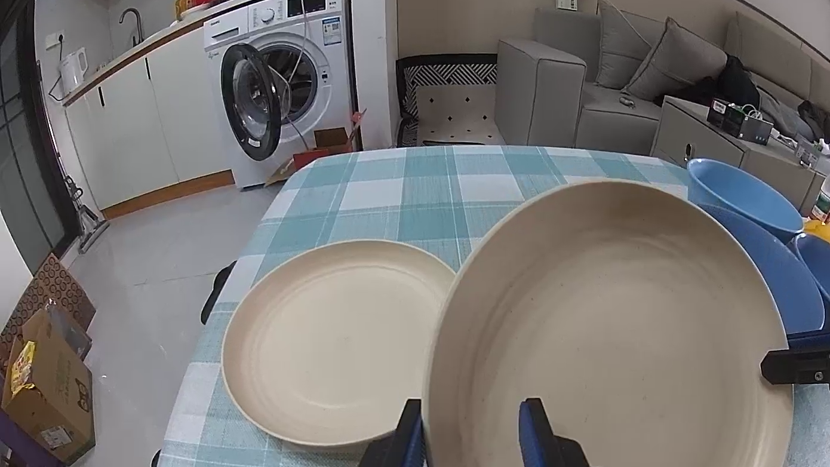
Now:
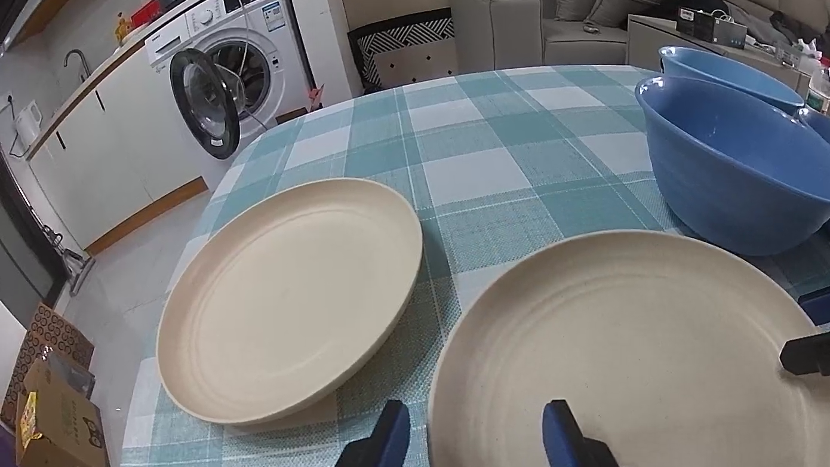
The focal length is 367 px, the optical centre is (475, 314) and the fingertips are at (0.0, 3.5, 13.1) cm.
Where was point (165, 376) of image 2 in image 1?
[231, 388]
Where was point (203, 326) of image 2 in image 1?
[264, 347]
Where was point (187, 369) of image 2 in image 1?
[249, 385]
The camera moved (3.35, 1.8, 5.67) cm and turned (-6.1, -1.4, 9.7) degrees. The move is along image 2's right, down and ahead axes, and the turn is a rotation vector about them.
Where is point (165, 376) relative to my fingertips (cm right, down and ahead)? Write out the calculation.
In image 1: (231, 388)
Lens distortion: too large to triangulate
Depth ≈ 15.8 cm
Right of the camera ≈ -18.4 cm
Down from the camera ≈ 3.7 cm
Offset = (right, down, depth) - fingertips = (-18.4, 3.7, 15.8) - (0.0, 3.5, 13.1) = (-18.4, 0.2, 2.7) cm
Between the fingers? no
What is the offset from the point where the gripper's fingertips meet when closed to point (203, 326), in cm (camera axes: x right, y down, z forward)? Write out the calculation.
In image 1: (264, 347)
Lens distortion: too large to triangulate
Depth ≈ 20.3 cm
Right of the camera ≈ -18.8 cm
Down from the camera ≈ 0.8 cm
Offset = (right, down, depth) - fingertips = (-18.8, 0.8, 20.3) - (0.0, 3.5, 13.1) = (-18.8, -2.7, 7.2) cm
Between the fingers? no
